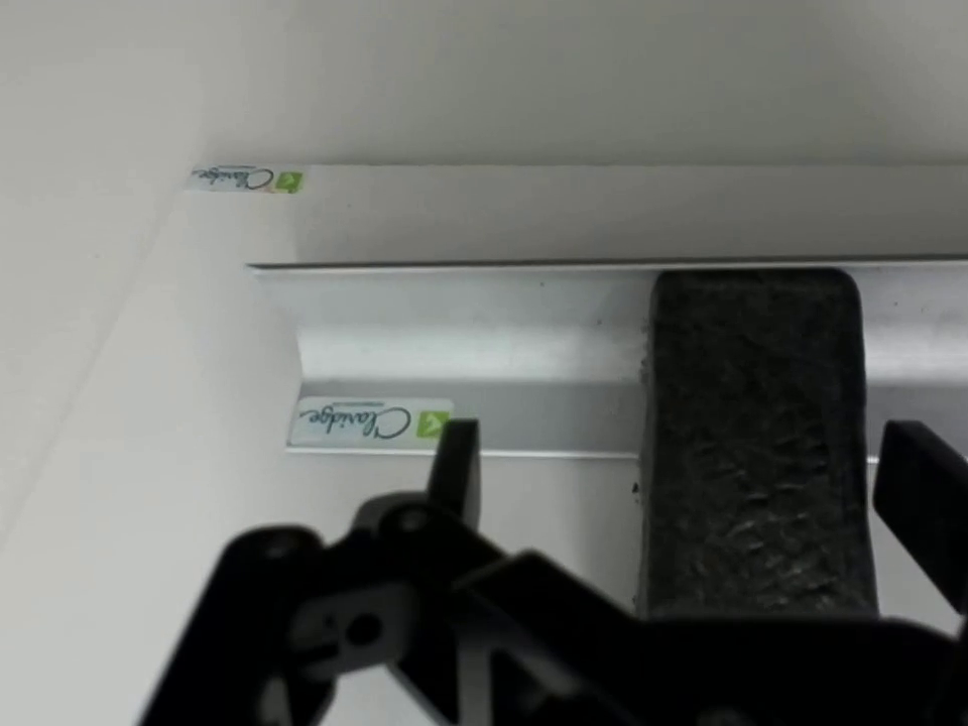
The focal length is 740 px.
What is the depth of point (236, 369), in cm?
25.0
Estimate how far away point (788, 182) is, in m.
0.277
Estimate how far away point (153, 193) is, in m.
0.314
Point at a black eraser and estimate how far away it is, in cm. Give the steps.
Location: (759, 443)
Endpoints: (644, 442), (864, 442)
Apparent size = 864 - 644 = 220 px
Actual size ≈ 4.9 cm
Distance = focal length * actual size / apparent size = 740 * 4.9 / 220 = 16.5 cm
